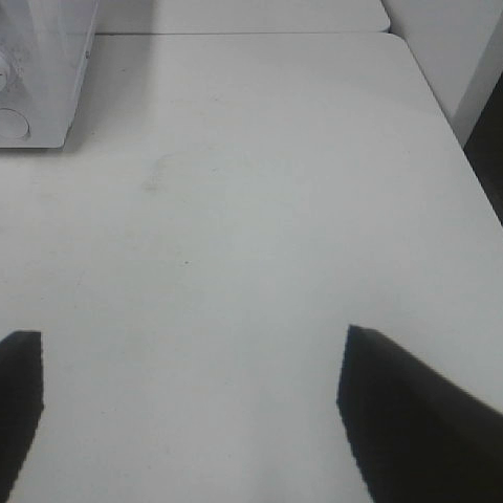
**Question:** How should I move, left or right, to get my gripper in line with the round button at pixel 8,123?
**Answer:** Left, that's it.

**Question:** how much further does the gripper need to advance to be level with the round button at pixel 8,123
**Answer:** Around 398 mm to go.

